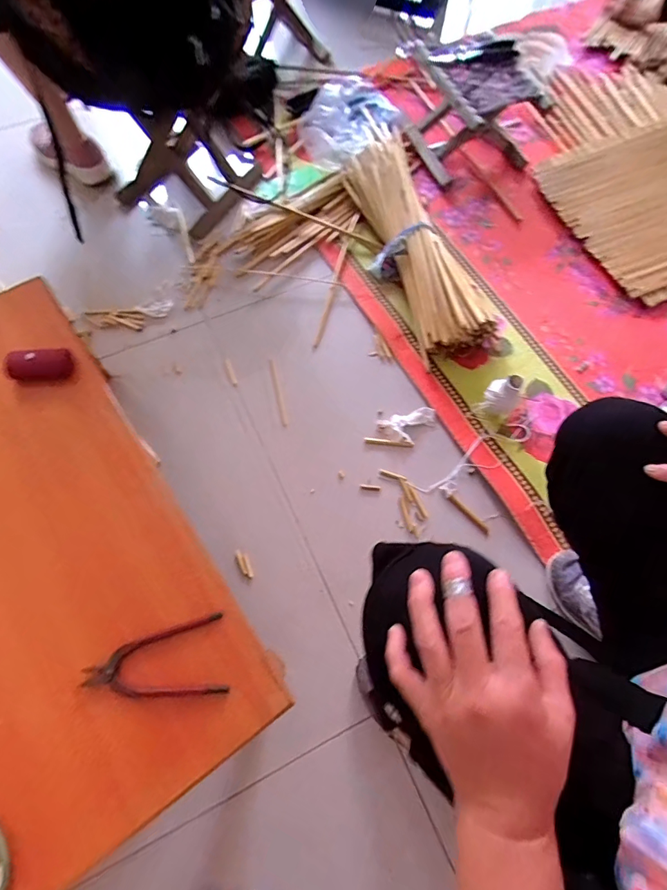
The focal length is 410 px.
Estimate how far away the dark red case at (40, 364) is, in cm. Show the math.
Endpoints: (4, 368), (75, 365)
Real size ≈ 9.7 cm
Apparent size = √((75 − 4)² + (368 − 365)²) = 71 px
Depth = focal length × real size ÷ apparent size = 410 × 9.7 ÷ 71 = 56.0 cm
